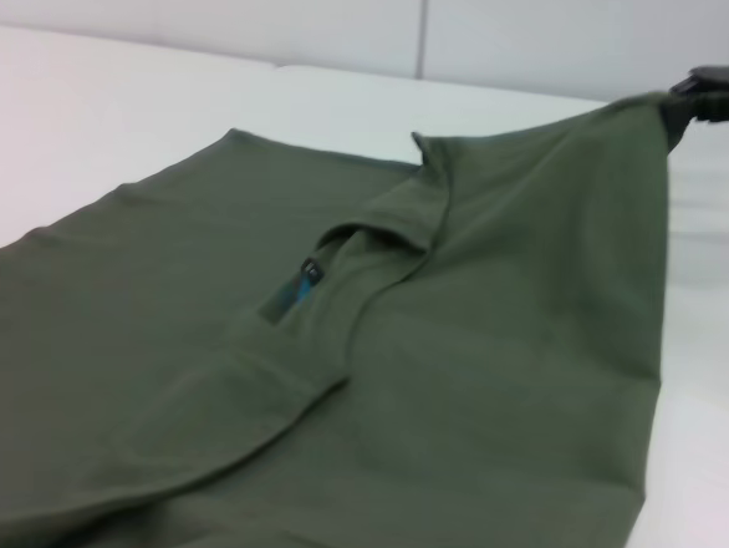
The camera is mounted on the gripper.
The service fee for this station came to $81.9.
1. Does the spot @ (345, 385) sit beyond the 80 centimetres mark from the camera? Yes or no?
no
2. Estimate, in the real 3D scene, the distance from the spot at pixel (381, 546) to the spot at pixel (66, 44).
The real-world distance between the spot at pixel (381, 546) and the spot at pixel (66, 44) is approximately 95.9 centimetres.
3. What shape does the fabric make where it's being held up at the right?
It rises to a pinched peak, with the cloth draping down below it.
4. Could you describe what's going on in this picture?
A large piece of dark green fabric is spread over a white surface, with folds running through its middle. A dark gripper at the upper right appears to be holding one corner up, and a small black and blue object peeks out among the folds.
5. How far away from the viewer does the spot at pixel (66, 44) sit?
From where the picture was taken, the spot at pixel (66, 44) is about 104.9 centimetres away.
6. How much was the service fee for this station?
$81.9
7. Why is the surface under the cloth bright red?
It isn't red; it's white.
